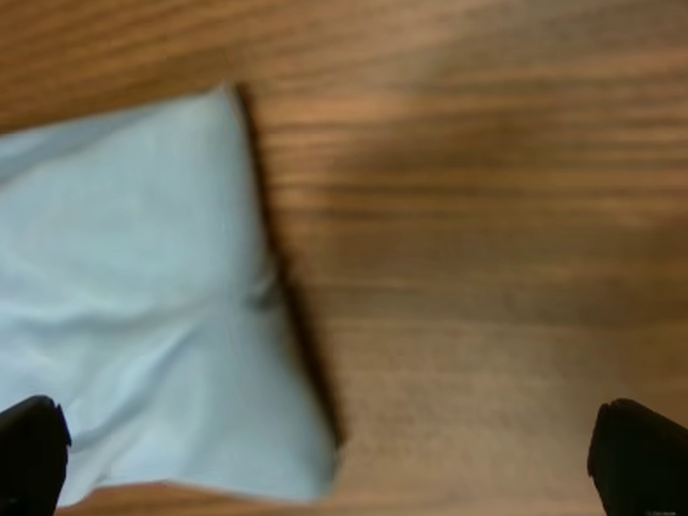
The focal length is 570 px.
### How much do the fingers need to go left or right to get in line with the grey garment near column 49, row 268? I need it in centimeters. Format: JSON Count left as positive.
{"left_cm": 11.7}

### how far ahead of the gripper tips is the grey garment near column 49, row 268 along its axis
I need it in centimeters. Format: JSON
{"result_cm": 13.2}

